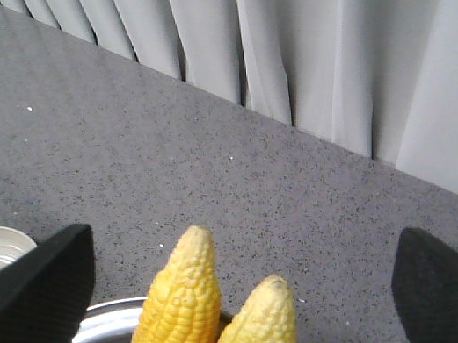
Question: What's the left-right separation from the fingertips to the corn near x=173, y=340? A rough figure will do.
Answer: Left by 0.04 m

Question: Along the gripper's forward direction, how far do the fingertips have left to the corn near x=173, y=340? A rough figure will do.
Answer: 0.07 m

Question: how far up or down should you move the gripper, in its own frame, to line up on the corn near x=173, y=340? A rough figure will do.
Answer: Down by 0.10 m

